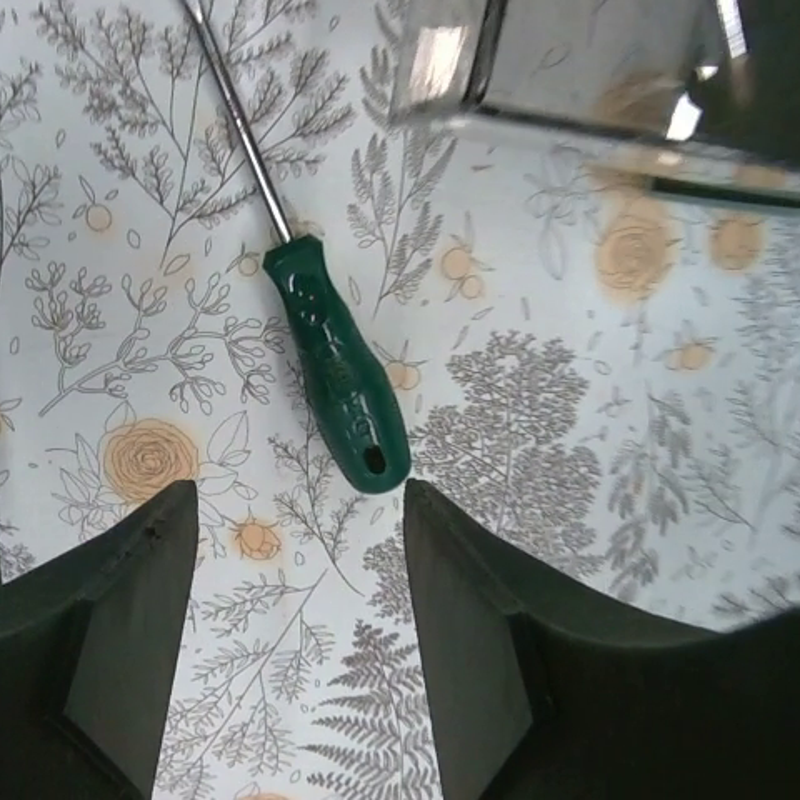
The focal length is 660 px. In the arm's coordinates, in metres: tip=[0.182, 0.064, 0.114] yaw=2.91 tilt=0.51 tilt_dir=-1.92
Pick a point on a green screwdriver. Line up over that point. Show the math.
Green screwdriver: pixel (350, 399)
Going straight down, the gripper lands at: (284, 356)
Error right in the image ~ 0.021 m
Error up in the image ~ -0.008 m
Image right, in the arm's axes = (cos(yaw), sin(yaw)) = (cos(2.91), sin(2.91)) = (-0.973, 0.230)
Image up, in the arm's axes = (-sin(yaw), cos(yaw)) = (-0.230, -0.973)
Move = error right * image right + error up * image up = 0.021 * (-0.973, 0.230) + (-0.008) * (-0.230, -0.973) = (-0.019, 0.013) m
Goal = tip + move = (0.182, 0.064) + (-0.019, 0.013) = (0.163, 0.077) m
Distance to move = sqrt((-0.019)**2 + 0.013**2) = 0.023 m
Lined up already (within 0.02 m)? 0.023 >= 0.02, so no
